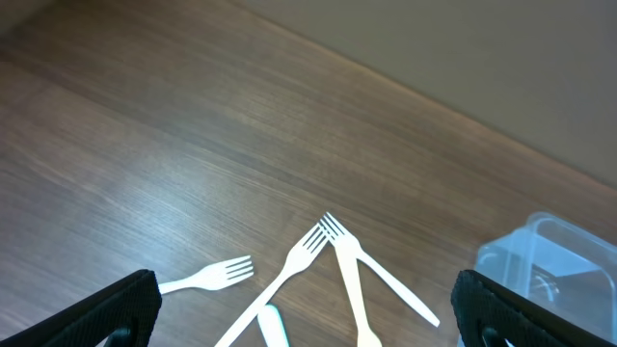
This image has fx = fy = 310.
### From the gripper's fingertips, is the container at x=549, y=260 at most 760 millimetres away in a straight line?
yep

### Does shifting the gripper leftward increase its distance from the angled fork at x=226, y=273?
nope

### So in this shot, is the long fork at x=307, y=249 right or left of the container at x=549, y=260?
left

### Hey, if I nudge the gripper 400 millimetres forward, are the fingertips going to end up short of the long fork at x=307, y=249?
nope

### If the gripper moves 83 millimetres forward, will its fingertips overshoot the angled fork at x=226, y=273?
nope

